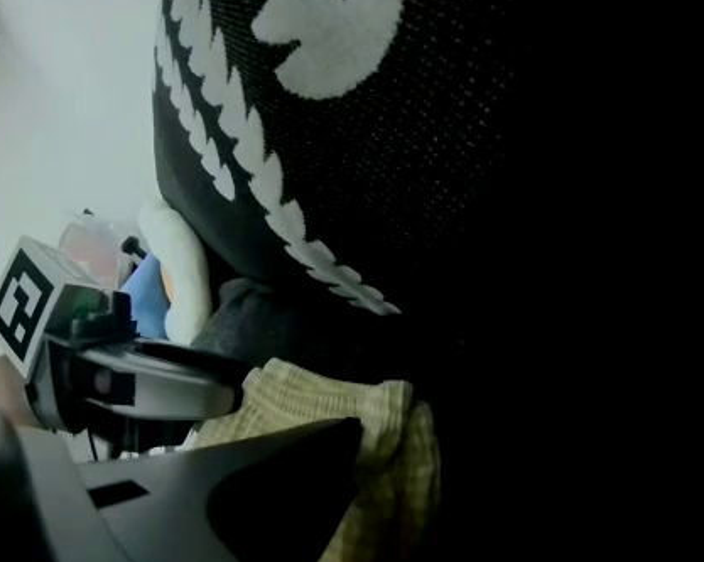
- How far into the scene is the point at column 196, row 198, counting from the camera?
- Approximately 10 inches.
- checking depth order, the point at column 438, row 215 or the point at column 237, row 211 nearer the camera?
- That's the point at column 438, row 215.
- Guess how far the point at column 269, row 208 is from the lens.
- It's roughly 5 inches from the lens.
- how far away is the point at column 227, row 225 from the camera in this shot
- That's 9 inches.
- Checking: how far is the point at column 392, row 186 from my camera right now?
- The point at column 392, row 186 sits about 3 inches away.
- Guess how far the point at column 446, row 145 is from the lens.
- Close to 2 inches.
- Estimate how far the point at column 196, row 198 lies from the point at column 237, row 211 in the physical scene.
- Close to 5 inches.
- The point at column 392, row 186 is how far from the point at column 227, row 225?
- Somewhere around 8 inches.
